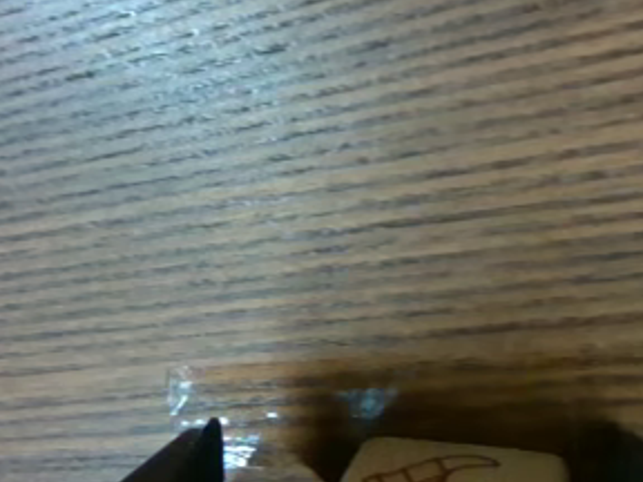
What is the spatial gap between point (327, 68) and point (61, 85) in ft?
0.14

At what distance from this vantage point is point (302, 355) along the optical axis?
0.11 metres

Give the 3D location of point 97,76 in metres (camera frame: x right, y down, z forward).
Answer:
(-0.031, -0.023, 0.106)

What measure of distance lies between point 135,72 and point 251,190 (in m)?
0.02

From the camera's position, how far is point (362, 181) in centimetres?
9.6

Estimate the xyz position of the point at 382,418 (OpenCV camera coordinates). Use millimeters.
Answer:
(9, 26, 106)

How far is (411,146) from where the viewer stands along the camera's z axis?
92mm

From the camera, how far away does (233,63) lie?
9.8cm

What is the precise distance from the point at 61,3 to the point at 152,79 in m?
0.02

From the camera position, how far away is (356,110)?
0.306ft

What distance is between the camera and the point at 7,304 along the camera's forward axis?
125 millimetres

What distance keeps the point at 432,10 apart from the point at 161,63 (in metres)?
0.04

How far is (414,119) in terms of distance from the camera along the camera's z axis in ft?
0.30

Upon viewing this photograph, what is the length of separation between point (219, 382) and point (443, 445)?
0.116 feet

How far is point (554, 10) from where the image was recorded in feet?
0.27

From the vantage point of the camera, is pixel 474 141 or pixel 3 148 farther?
pixel 3 148

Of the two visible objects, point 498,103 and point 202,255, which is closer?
point 498,103

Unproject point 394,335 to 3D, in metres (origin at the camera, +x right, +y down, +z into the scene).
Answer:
(0.010, 0.013, 0.101)

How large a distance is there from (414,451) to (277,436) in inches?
0.90

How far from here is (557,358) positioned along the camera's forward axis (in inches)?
3.68
